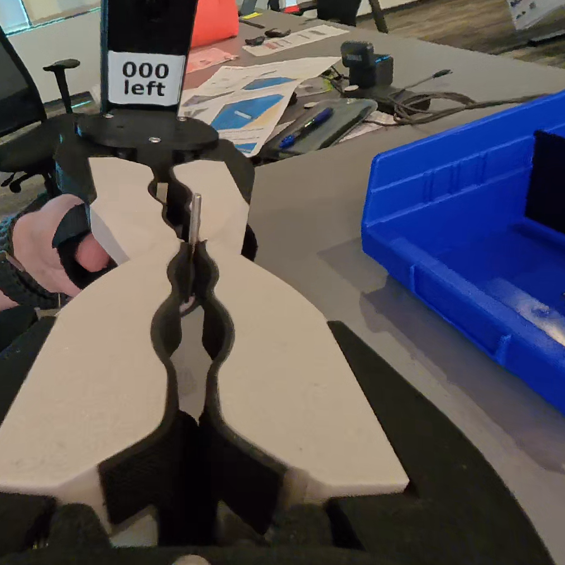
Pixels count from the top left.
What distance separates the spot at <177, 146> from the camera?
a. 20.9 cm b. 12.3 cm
a.
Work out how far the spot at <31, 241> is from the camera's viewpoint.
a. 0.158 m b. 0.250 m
b.
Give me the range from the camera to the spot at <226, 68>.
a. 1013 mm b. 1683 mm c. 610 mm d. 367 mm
a.
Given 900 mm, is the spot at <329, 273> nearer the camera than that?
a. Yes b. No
a.
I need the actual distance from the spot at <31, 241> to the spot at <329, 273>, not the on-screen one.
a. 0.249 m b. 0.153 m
a.
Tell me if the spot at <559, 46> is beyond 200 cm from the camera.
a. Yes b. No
a.
